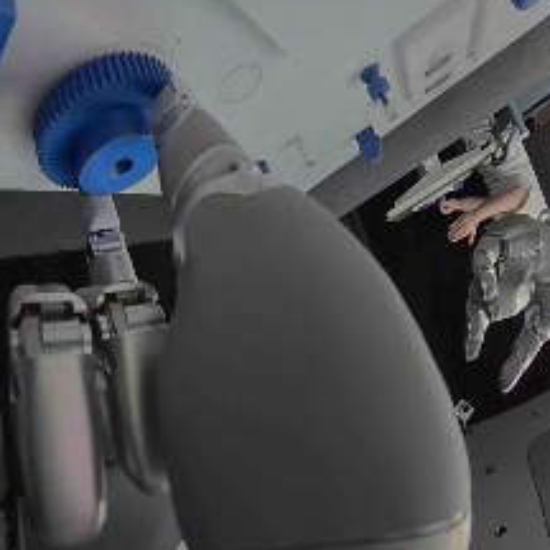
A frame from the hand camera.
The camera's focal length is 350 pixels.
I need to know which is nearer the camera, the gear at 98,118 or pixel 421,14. The gear at 98,118
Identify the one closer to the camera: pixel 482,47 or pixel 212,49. Pixel 212,49
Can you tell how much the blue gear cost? No, I can't tell the gear's price from a photo.
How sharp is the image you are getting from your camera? Somewhat soft and low in detail
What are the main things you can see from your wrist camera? A blue gear, robot hands, a pale surface, small blue parts and a person's arms
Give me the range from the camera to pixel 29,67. 3.2 in
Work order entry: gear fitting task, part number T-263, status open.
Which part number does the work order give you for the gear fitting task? T-263
